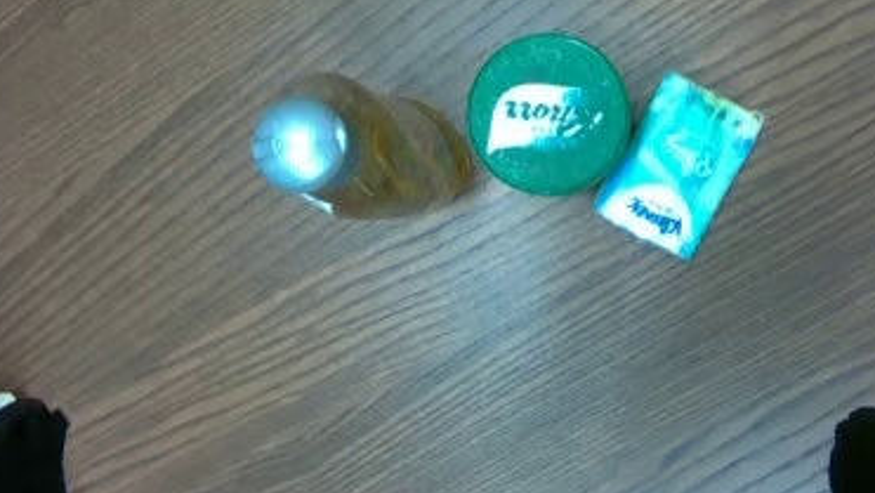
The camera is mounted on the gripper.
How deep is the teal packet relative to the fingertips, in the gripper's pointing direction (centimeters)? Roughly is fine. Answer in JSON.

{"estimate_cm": 24}

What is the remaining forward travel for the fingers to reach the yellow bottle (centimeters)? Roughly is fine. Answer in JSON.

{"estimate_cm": 15}

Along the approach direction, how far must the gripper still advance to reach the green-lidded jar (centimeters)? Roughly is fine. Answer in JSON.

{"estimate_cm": 21}

